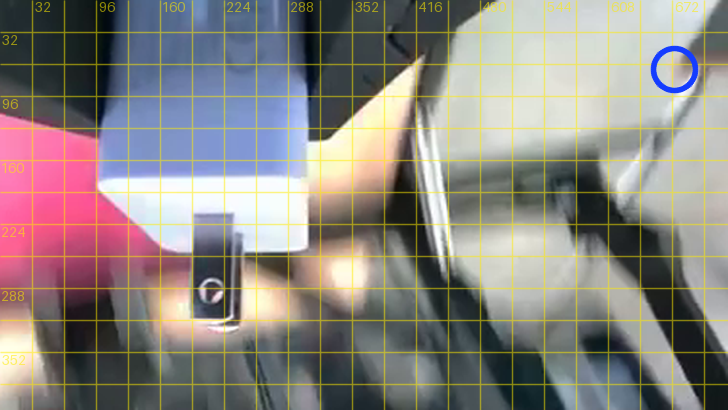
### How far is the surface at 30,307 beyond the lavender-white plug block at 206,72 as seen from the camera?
527 millimetres

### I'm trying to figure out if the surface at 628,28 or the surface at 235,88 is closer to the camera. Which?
the surface at 235,88

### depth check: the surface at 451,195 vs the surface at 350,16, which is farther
the surface at 451,195

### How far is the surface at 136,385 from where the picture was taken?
545 millimetres

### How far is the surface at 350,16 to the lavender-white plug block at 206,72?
26 millimetres

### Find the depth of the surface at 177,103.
80 millimetres

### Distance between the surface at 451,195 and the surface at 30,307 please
506 millimetres

